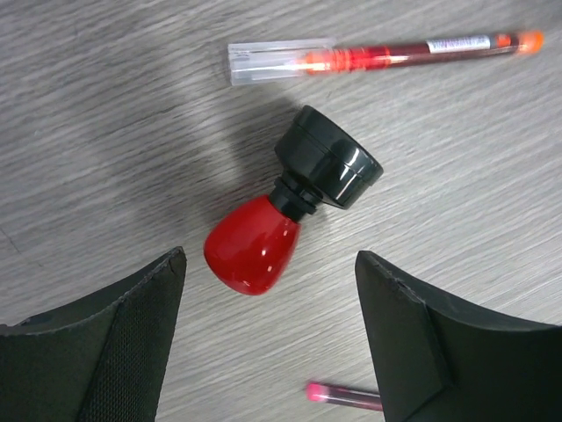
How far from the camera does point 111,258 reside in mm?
156

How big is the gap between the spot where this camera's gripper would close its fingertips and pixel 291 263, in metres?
0.031

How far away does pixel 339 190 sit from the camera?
0.122 metres

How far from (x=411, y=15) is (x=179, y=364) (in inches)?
8.02

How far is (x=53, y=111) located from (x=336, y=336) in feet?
0.589

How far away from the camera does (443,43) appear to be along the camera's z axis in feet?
0.485

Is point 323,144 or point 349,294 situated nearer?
point 323,144

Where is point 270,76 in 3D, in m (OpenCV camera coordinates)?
(-0.005, -0.054, 0.136)

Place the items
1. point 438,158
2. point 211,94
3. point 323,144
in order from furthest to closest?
point 438,158
point 211,94
point 323,144

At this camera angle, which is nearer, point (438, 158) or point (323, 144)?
point (323, 144)

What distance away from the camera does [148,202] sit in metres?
0.150

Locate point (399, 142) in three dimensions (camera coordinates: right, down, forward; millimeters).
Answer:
(57, -34, 166)

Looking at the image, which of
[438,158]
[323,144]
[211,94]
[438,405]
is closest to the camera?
[438,405]

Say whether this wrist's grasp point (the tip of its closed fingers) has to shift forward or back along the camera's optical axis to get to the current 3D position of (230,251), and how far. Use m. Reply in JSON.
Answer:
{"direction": "back", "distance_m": 0.023}

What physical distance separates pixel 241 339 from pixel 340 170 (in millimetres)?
117

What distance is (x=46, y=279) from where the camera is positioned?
0.152 metres

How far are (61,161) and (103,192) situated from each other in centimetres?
1.9

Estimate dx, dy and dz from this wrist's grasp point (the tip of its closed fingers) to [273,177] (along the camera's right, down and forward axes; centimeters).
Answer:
(0.0, -3.5, 0.9)

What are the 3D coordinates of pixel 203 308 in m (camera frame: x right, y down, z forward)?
(-0.040, 0.049, 0.176)

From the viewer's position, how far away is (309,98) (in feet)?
0.489

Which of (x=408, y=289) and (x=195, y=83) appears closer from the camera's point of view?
(x=408, y=289)

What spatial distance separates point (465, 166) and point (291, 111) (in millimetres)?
100

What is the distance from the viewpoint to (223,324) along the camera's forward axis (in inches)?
7.20

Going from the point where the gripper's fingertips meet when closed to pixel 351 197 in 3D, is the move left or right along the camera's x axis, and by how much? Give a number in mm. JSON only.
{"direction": "right", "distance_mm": 29}

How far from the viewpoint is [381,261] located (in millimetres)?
129

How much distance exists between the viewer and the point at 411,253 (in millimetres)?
193

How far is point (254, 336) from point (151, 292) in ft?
0.319
